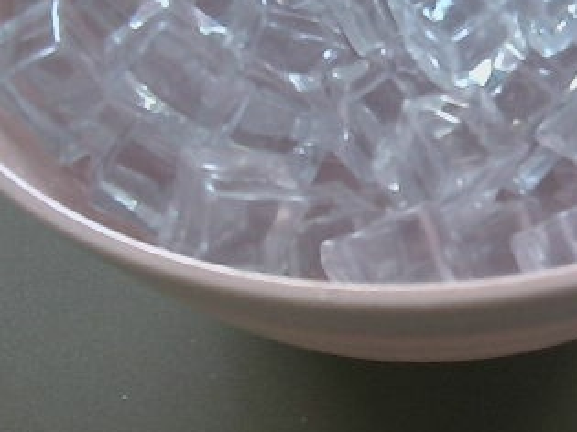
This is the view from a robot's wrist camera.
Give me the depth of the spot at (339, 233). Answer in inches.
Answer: 6.7
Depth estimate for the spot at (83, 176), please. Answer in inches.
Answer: 6.9
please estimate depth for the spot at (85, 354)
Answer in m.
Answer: 0.228
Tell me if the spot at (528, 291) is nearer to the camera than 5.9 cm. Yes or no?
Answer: no
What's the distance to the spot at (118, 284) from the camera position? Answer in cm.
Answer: 23.6
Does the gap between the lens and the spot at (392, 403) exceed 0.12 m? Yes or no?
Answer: yes
